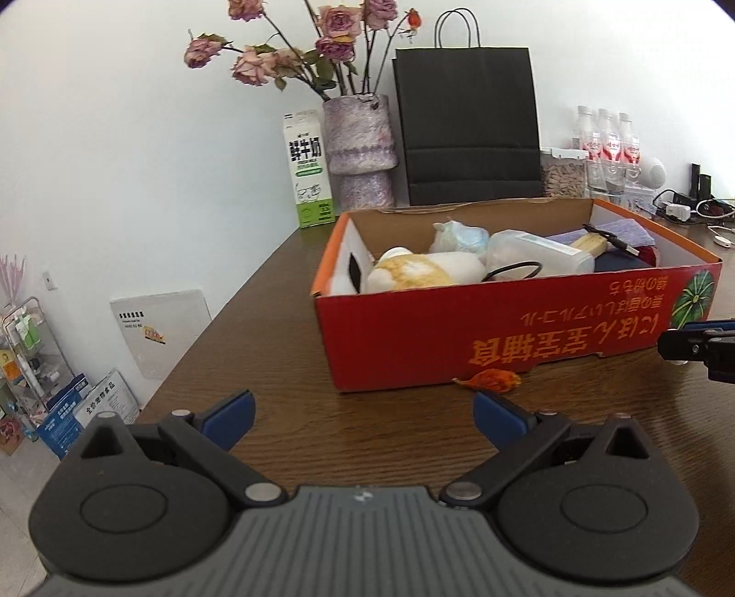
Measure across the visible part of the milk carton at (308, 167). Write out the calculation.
Actual span ≈ 7.0 cm
Edge pixels: (290, 171), (326, 165)
Apparent span = √((326 − 290)² + (171 − 165)²) = 36 px
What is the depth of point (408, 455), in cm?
17.5
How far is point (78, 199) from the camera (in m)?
0.792
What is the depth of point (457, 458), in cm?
16.7
